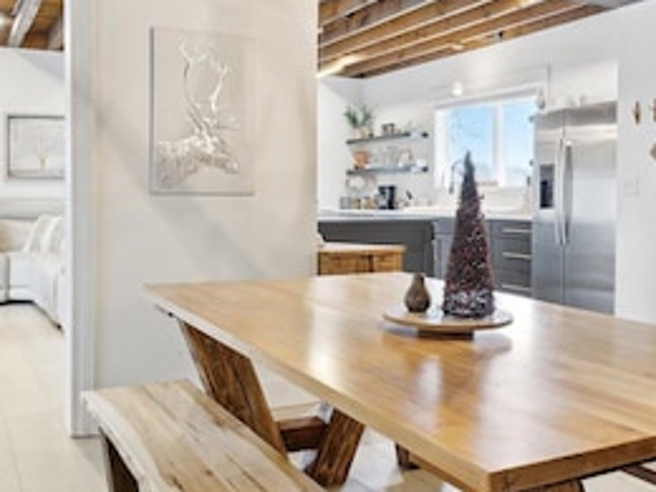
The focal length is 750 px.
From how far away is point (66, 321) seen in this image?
348 centimetres

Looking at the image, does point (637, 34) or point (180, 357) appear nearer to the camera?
point (180, 357)

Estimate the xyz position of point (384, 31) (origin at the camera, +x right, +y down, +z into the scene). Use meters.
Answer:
(0.52, -1.94, 6.62)

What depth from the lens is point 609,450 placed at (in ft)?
3.32

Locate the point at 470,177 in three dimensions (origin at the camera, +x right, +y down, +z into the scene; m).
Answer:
(0.35, -0.17, 1.79)

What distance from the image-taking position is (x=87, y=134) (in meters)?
3.32

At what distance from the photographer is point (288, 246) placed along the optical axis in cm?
381

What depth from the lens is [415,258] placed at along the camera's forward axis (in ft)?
22.5

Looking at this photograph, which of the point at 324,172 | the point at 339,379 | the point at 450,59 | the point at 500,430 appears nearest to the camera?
the point at 500,430

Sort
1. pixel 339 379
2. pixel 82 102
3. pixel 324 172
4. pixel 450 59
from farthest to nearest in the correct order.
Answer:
pixel 324 172
pixel 450 59
pixel 82 102
pixel 339 379

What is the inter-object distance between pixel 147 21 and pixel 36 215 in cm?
458

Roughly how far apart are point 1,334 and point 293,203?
2.95 meters

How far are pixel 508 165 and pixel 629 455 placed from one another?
21.4 feet

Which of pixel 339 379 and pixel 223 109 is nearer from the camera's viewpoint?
pixel 339 379

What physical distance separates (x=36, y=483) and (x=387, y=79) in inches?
279

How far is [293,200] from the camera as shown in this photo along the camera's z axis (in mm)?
3803

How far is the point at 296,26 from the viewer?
12.2ft

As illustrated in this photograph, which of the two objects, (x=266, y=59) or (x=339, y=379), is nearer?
(x=339, y=379)

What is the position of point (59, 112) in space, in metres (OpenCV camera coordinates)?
(-2.82, -1.43, 7.97)

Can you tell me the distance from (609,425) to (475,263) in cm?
77

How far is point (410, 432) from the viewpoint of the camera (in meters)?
1.09

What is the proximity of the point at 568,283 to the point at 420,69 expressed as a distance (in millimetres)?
3510

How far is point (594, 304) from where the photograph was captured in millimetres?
5585
